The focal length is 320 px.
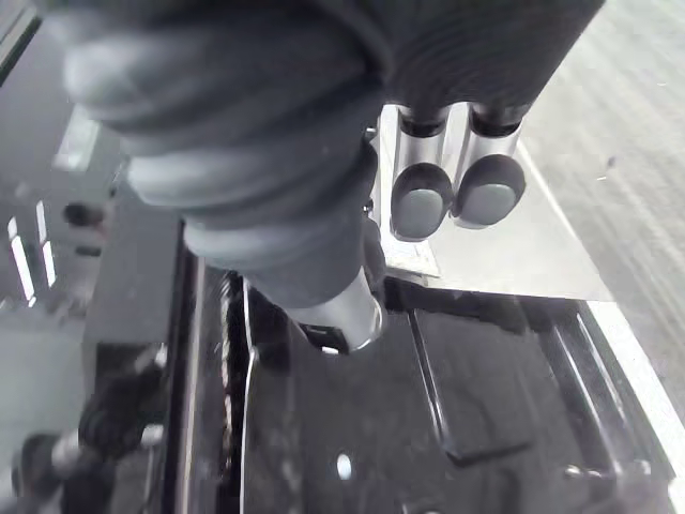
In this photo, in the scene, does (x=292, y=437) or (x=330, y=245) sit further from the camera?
(x=292, y=437)

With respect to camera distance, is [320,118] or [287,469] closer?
[320,118]

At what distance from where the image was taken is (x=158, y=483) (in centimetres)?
12.2

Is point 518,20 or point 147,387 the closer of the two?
point 518,20

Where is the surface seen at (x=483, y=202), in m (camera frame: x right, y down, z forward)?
(0.049, -0.022, 0.107)

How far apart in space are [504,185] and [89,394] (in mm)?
188

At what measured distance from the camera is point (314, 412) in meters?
0.146

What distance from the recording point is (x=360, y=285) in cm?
7.9

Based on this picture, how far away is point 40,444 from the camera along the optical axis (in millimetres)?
136

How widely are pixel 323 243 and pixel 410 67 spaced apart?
0.120 feet

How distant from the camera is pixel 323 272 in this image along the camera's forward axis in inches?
2.68

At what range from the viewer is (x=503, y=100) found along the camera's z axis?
0.070 m

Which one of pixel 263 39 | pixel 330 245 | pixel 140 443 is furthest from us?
pixel 140 443

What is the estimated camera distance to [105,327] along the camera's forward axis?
6.17 inches

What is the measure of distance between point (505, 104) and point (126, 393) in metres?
0.171

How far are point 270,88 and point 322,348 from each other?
0.067 meters

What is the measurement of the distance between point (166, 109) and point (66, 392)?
0.162 meters

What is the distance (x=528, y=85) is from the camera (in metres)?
0.066

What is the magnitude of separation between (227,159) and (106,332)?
0.149 metres

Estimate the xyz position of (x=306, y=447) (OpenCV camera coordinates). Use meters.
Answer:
(-0.012, 0.076, 0.139)

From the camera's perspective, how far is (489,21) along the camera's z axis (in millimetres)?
53

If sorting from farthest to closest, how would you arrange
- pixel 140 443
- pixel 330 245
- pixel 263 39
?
1. pixel 140 443
2. pixel 330 245
3. pixel 263 39

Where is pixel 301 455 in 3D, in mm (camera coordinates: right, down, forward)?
(-14, 78, 137)
